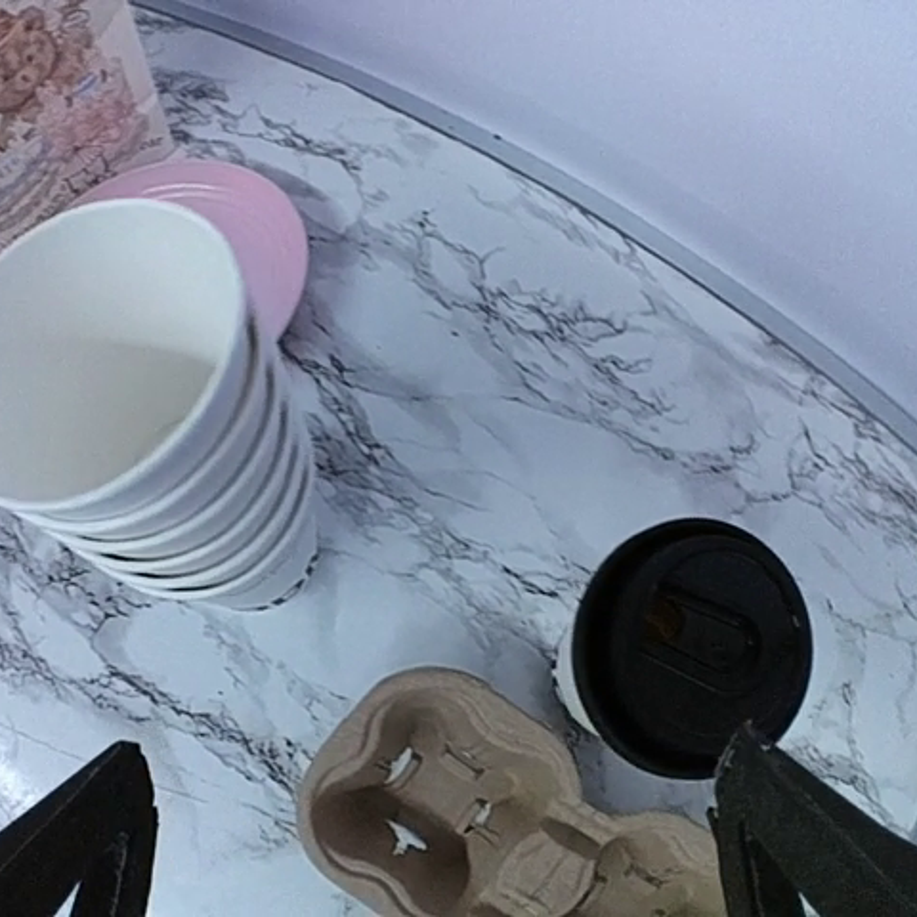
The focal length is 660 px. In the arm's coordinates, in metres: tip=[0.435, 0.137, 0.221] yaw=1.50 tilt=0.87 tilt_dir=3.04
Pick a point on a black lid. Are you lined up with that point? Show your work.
Black lid: pixel (694, 648)
Spot straight below the gripper: (416, 747)
Gap right in the image ~ 0.085 m
Gap up in the image ~ 0.030 m
Image right, in the arm's axes = (cos(yaw), sin(yaw)) = (cos(1.50), sin(1.50)) = (0.071, 0.997)
Image up, in the arm's axes = (-sin(yaw), cos(yaw)) = (-0.997, 0.071)
Move = gap right * image right + gap up * image up = 0.085 * (0.071, 0.997) + 0.030 * (-0.997, 0.071) = (-0.024, 0.087) m
Target = tip + move = (0.435, 0.137) + (-0.024, 0.087) = (0.411, 0.224) m
Length of the move = sqrt((-0.024)**2 + 0.087**2) = 0.090 m
Lined up (within 0.02 m)? 0.090 >= 0.02, so no
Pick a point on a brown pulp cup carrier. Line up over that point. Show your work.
Brown pulp cup carrier: pixel (442, 810)
Spot straight below the gripper: (416, 747)
Gap right in the image ~ 0.011 m
Gap up in the image ~ -0.030 m
Image right, in the arm's axes = (cos(yaw), sin(yaw)) = (cos(1.50), sin(1.50)) = (0.071, 0.997)
Image up, in the arm's axes = (-sin(yaw), cos(yaw)) = (-0.997, 0.071)
Move = gap right * image right + gap up * image up = 0.011 * (0.071, 0.997) + (-0.030) * (-0.997, 0.071) = (0.031, 0.009) m
Target = tip + move = (0.435, 0.137) + (0.031, 0.009) = (0.466, 0.146) m
Length of the move = sqrt(0.031**2 + 0.009**2) = 0.032 m
Already lined up (within 0.02 m)? 0.032 >= 0.02, so no
